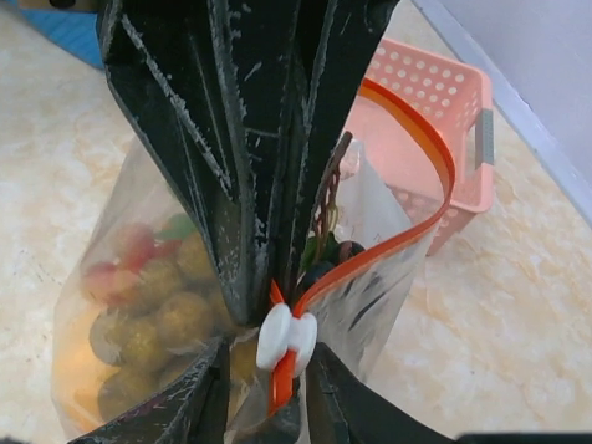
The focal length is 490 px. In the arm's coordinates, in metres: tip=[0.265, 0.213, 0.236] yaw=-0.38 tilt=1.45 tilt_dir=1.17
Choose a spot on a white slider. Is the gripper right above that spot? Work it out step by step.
White slider: pixel (285, 332)
Where the gripper would land: (268, 352)
Offset right in the picture ≈ -0.004 m
Offset up in the picture ≈ -0.012 m, ignoring height (the point only appears above the landing spot because of the viewpoint)
Picture right, in the arm's axes = (cos(yaw), sin(yaw)) = (cos(-0.38), sin(-0.38)) = (0.929, -0.371)
Picture up, in the arm's axes = (-sin(yaw), cos(yaw)) = (0.371, 0.929)
Move = offset right · picture right + offset up · picture up = -0.004 · (0.929, -0.371) + (-0.012) · (0.371, 0.929) = (-0.008, -0.010) m
Goal = tip + move = (0.265, 0.213) + (-0.008, -0.010) = (0.257, 0.203) m
Length of the move = √((-0.008)² + (-0.010)²) = 0.013 m
Lined up (within 0.02 m)? 0.013 < 0.02, so yes
